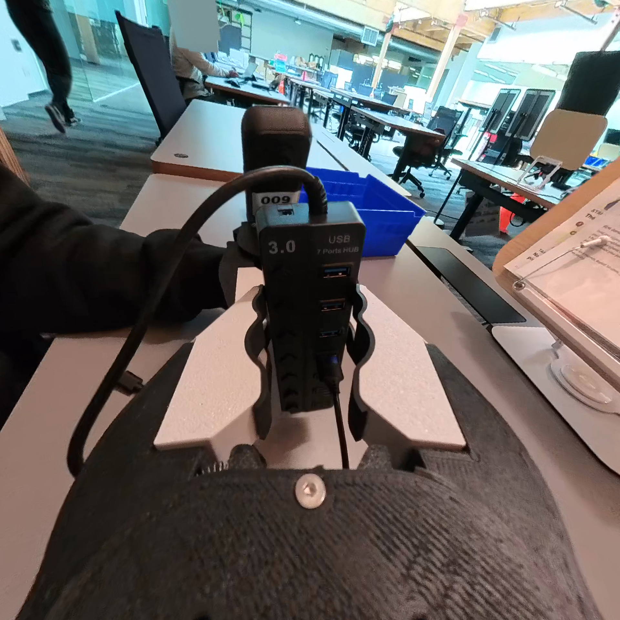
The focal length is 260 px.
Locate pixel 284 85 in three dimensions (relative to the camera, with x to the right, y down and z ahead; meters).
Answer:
(-0.467, -4.186, 4.855)

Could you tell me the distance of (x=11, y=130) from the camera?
258.7 cm

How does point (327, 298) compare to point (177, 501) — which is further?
point (327, 298)

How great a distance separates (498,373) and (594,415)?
11.6 cm

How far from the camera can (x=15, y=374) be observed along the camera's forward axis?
25.0 cm

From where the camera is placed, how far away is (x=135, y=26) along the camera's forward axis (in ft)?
2.89

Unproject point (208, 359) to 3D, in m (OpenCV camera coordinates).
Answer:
(-0.033, 0.016, 0.084)

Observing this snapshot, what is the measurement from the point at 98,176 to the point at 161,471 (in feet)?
9.97

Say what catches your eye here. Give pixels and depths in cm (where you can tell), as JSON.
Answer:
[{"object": "pale bench", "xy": [419, 285], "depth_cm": 49.5}, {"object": "blue bin", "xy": [379, 214], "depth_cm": 45.3}, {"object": "black sleeve", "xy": [84, 278], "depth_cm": 25.6}, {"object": "thick black cord", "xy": [152, 302]}, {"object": "thin black cable", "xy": [338, 419]}]

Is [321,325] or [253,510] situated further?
[321,325]

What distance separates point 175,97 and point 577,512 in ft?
5.50

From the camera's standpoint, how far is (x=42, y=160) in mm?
2227

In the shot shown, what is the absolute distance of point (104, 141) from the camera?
2.85m

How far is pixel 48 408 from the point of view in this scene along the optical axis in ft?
0.72

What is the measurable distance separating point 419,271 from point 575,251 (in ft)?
0.80

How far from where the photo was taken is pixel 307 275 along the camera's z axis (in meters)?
0.12

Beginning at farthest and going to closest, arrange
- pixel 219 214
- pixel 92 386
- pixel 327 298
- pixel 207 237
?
pixel 219 214
pixel 207 237
pixel 92 386
pixel 327 298

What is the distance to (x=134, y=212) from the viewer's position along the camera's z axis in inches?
18.83
